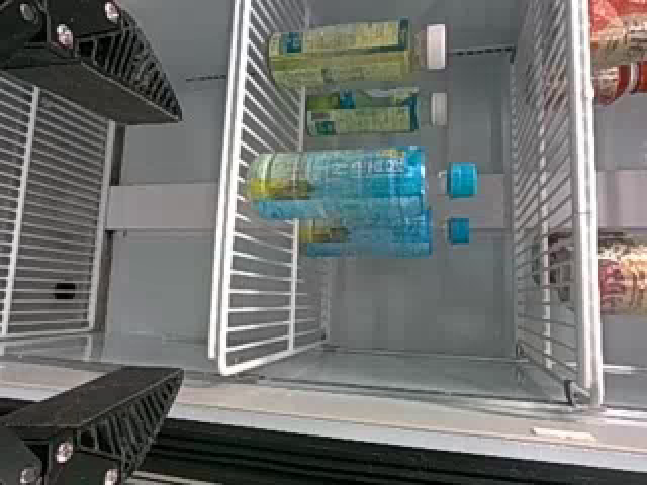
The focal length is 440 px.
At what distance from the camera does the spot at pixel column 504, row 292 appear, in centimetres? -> Roughly 64.6 centimetres.
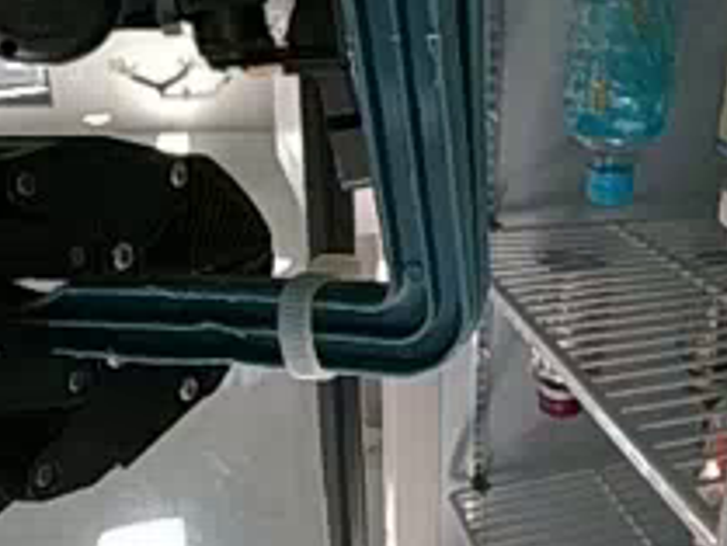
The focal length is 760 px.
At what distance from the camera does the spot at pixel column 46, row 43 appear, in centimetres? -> Roughly 41.2 centimetres.
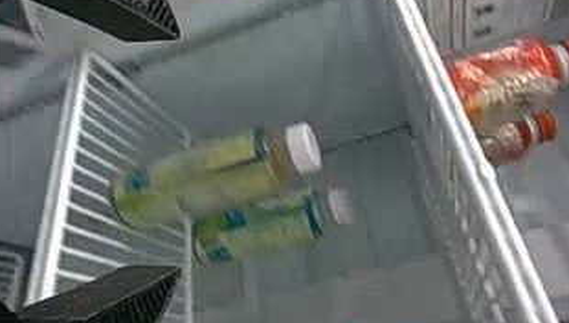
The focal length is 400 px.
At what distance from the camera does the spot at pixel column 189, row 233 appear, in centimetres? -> Roughly 45.4 centimetres.
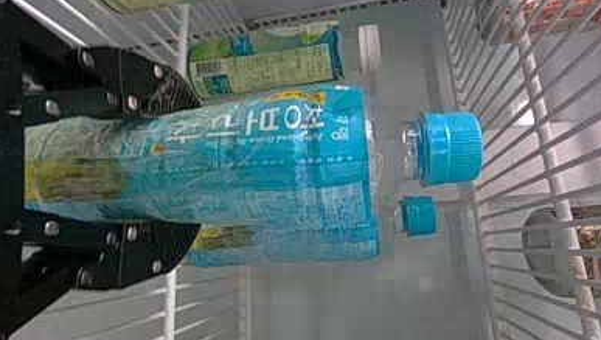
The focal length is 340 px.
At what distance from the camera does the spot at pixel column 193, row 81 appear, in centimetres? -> Roughly 32.1 centimetres.
